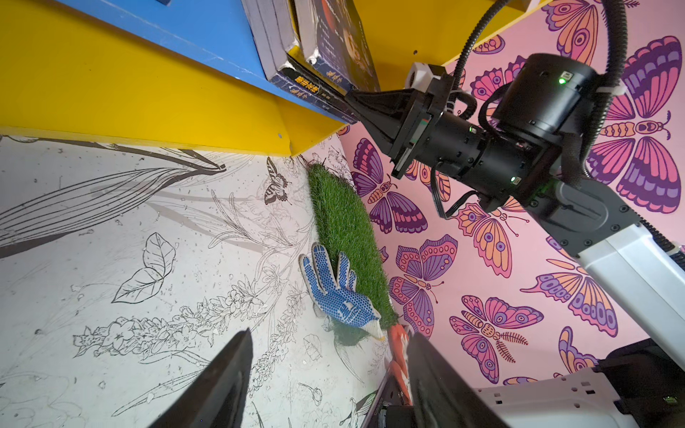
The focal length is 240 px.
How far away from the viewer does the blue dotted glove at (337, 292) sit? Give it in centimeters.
41.0 centimeters, roughly.
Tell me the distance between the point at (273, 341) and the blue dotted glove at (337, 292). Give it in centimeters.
About 13.3 centimeters, straight-line.
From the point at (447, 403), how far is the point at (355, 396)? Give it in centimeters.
It's about 43.6 centimeters.
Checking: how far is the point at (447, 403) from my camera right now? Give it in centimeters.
About 6.4 centimeters.
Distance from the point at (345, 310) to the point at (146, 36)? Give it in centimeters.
That's roughly 39.6 centimeters.
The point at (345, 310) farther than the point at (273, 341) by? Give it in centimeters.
9.7 centimeters more distance.
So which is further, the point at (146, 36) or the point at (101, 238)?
Probably the point at (101, 238).
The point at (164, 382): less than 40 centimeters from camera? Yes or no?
yes
